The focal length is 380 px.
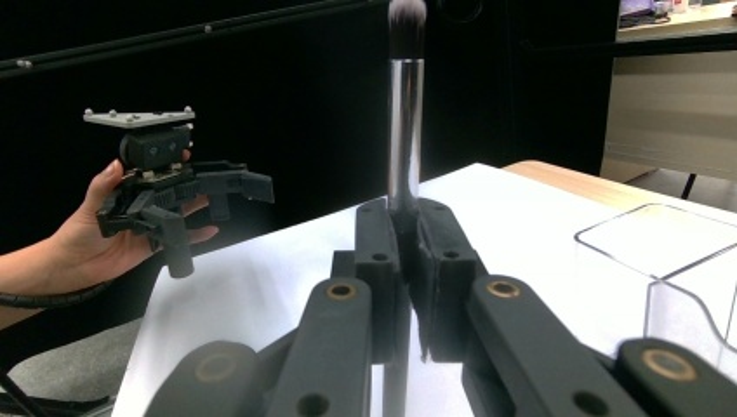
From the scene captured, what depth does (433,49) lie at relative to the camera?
4.355 feet

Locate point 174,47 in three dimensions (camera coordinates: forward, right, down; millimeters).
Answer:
(1050, -539, -447)

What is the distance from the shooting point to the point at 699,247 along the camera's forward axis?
192 mm

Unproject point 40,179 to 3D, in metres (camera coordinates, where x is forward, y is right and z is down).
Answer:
(1.041, -0.907, -0.077)

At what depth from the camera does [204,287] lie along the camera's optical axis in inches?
16.68

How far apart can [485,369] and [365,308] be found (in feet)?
0.086

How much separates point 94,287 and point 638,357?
1.442ft

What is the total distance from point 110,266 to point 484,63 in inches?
55.17

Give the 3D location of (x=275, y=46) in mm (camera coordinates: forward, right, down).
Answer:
(1131, -276, -486)

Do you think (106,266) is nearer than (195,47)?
Yes

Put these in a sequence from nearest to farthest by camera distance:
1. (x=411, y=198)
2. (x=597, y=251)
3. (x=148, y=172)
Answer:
(x=411, y=198) → (x=597, y=251) → (x=148, y=172)

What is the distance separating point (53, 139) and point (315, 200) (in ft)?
2.480

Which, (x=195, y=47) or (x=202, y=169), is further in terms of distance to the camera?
(x=195, y=47)

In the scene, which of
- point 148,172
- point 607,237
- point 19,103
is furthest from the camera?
point 19,103

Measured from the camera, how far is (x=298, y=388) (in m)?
0.046

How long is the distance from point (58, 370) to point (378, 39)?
1.579 meters

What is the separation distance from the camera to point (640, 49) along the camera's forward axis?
0.951 meters

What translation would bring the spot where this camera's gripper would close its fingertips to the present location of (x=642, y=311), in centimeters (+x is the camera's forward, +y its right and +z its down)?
(5.3, 11.3, 4.0)

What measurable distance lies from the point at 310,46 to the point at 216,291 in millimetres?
957

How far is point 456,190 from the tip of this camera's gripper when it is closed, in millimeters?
428

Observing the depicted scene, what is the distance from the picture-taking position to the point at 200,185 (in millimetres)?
356

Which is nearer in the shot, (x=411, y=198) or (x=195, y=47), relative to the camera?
(x=411, y=198)

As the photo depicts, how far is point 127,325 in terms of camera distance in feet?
4.760

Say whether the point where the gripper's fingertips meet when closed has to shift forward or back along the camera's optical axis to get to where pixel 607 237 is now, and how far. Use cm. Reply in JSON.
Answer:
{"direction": "forward", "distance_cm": 8.8}

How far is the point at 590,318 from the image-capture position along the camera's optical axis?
200 mm

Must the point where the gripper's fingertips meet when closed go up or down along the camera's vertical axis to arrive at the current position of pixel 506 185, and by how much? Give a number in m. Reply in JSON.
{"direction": "up", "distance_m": 0.037}

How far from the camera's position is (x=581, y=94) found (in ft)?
3.855
